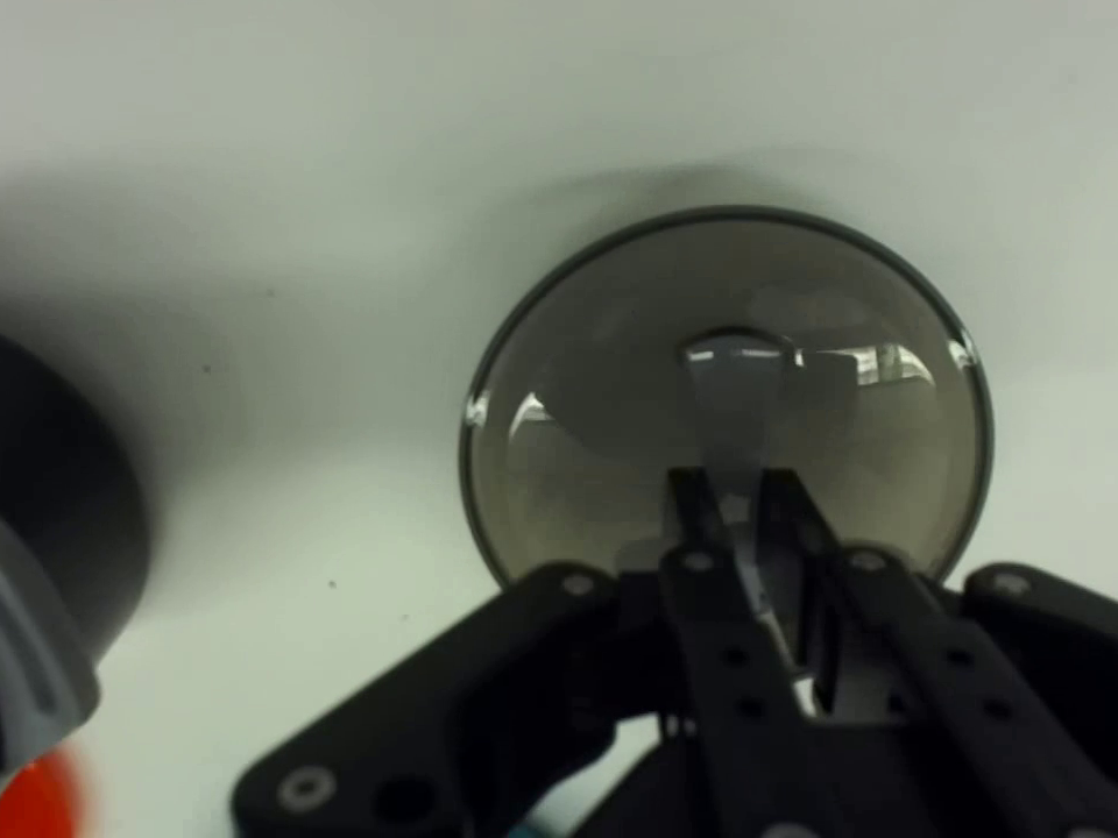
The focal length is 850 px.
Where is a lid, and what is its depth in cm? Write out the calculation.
Location: (743, 283)
Opposite edges: (470, 395), (985, 390)
Apparent size = sqrt((985 - 470)^2 + (395 - 390)^2) = 515 px
Real size ≈ 10.9 cm
Depth = focal length * real size / apparent size = 850 * 10.9 / 515 = 18.0 cm
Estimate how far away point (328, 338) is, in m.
0.21
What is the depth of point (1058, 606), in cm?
11.4
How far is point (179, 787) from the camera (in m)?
0.26
